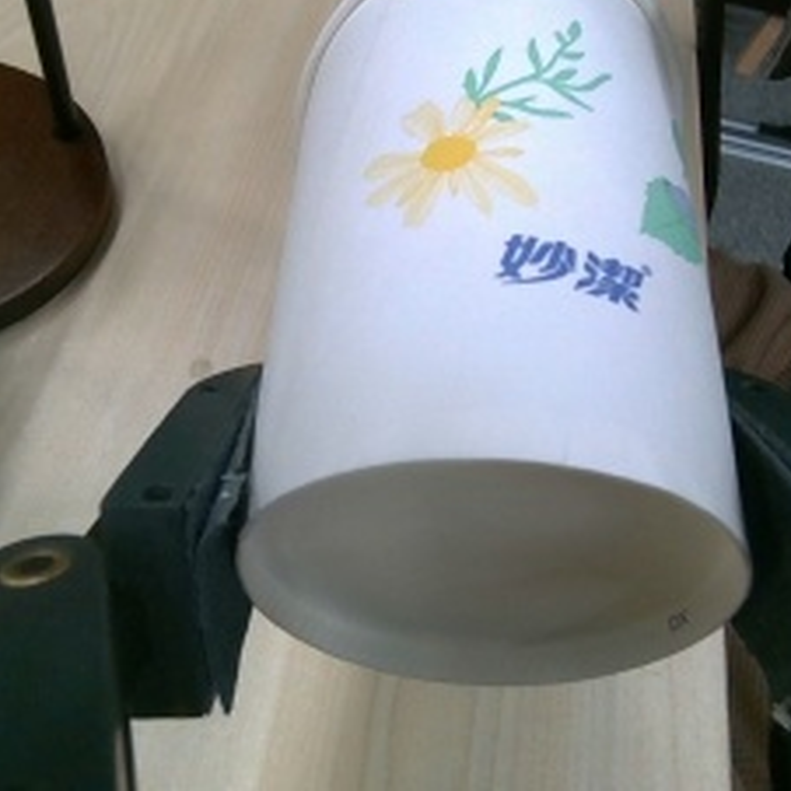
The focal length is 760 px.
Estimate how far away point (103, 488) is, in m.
0.19
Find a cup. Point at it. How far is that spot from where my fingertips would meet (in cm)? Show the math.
Where the fingertips would meet: pixel (467, 422), depth ≈ 11.4 cm
Cup: pixel (502, 334), depth ≈ 6.5 cm
Forward = object depth − fingertip depth = 6.5 − 11.4 = -4.9 cm
Right of the fingertips ≈ -0.1 cm
Down from the fingertips ≈ -1.1 cm
Straight-line distance = √(forward² + right² + down²) = √((-4.9)² + (-0.1)² + (-1.1)²) = 5.0 cm
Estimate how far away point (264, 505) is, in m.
0.07
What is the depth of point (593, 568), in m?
0.07
